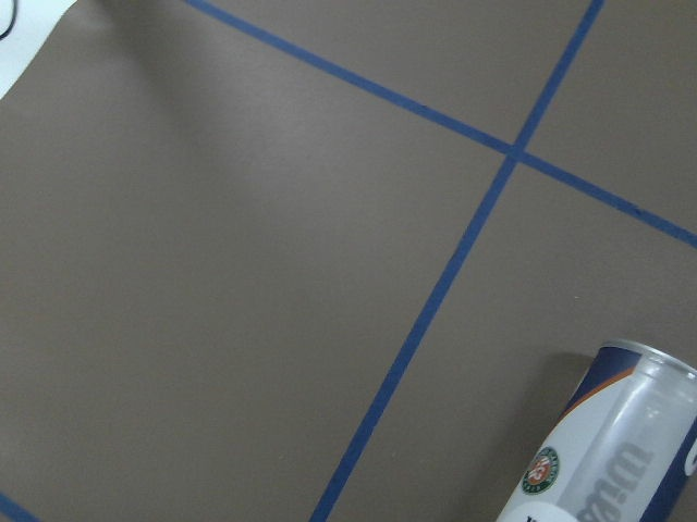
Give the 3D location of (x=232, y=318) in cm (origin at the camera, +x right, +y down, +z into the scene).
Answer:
(-8.6, 4.1, 37.5)

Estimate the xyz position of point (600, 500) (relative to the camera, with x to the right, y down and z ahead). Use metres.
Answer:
(0.144, 0.136, 0.287)

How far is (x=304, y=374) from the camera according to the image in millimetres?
364

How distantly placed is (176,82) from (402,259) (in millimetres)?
243

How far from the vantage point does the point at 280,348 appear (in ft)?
1.210

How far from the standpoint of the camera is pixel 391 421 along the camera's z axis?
0.354 meters

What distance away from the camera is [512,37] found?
42.7 centimetres

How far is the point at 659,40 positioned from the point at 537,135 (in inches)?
5.53

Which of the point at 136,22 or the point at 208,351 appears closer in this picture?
the point at 208,351

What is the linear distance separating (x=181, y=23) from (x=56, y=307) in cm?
26.1

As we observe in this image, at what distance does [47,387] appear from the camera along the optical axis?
367 millimetres

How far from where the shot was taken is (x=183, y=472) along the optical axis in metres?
0.350

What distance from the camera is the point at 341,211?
0.393 m

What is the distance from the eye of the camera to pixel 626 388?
29.8cm

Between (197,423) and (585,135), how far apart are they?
0.368 metres

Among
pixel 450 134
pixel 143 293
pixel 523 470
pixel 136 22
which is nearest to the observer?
pixel 523 470

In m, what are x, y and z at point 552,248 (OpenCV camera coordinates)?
(0.153, -0.011, 0.380)

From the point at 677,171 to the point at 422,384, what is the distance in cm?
26.1

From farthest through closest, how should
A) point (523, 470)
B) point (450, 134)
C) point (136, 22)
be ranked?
point (136, 22) → point (450, 134) → point (523, 470)

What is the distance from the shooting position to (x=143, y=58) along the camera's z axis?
433 millimetres

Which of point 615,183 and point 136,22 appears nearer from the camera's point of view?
point 615,183

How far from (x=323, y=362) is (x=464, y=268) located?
12.6 centimetres

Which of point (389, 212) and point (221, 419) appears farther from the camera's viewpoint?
point (389, 212)
